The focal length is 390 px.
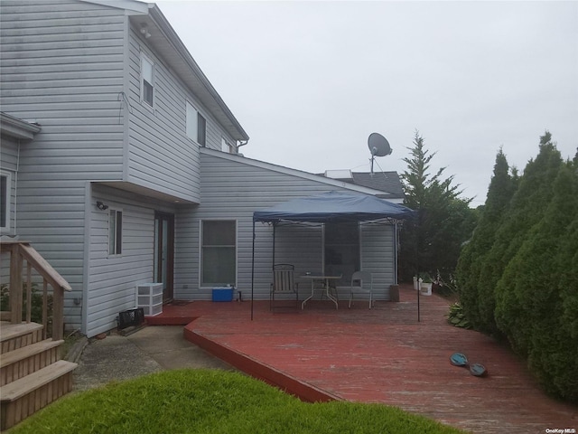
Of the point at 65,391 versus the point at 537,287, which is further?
the point at 65,391

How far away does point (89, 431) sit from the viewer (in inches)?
97.7

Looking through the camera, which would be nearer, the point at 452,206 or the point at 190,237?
the point at 190,237

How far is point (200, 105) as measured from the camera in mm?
10031

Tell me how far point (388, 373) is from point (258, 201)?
5.93m

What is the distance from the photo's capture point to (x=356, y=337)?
5.70 meters

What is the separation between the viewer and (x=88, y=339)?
594 centimetres

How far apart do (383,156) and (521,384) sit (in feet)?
38.6

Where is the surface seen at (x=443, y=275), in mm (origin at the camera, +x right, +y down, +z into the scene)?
(4939, 1858, 12438)

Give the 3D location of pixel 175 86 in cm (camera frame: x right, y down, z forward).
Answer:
(-240, -277, 827)

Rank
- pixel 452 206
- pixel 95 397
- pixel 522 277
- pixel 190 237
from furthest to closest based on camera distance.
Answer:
1. pixel 452 206
2. pixel 190 237
3. pixel 522 277
4. pixel 95 397

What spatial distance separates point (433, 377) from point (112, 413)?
301 cm

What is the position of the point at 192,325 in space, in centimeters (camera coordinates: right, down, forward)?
(-160, 179, 648)

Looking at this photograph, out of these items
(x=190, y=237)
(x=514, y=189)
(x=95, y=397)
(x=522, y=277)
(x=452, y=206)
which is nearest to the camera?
(x=95, y=397)

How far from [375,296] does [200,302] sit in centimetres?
411

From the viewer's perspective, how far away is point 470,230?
12.1 metres

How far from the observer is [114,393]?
2.87m

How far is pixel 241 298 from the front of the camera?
30.6 ft

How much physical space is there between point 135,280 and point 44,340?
3.20 meters

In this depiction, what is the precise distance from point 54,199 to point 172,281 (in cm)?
390

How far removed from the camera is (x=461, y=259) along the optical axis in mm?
5656

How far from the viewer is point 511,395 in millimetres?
3578
